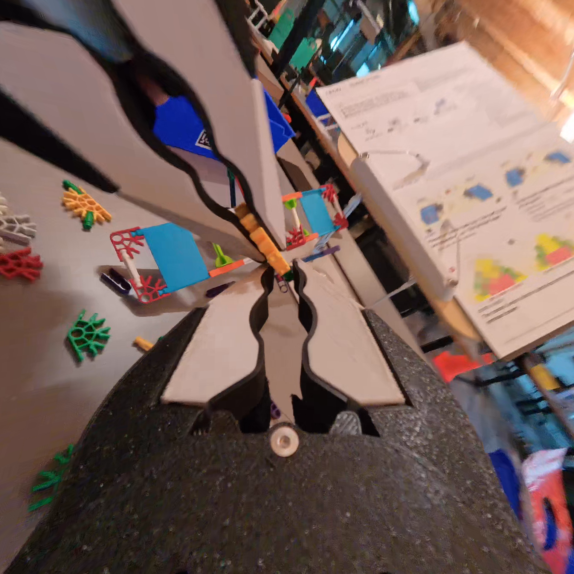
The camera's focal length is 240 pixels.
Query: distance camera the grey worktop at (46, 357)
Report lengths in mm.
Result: 155 millimeters.
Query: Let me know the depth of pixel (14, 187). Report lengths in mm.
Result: 192 millimeters.
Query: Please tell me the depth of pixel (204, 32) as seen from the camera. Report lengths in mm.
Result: 71 millimeters.
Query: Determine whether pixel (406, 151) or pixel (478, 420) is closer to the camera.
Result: Pixel (406, 151).
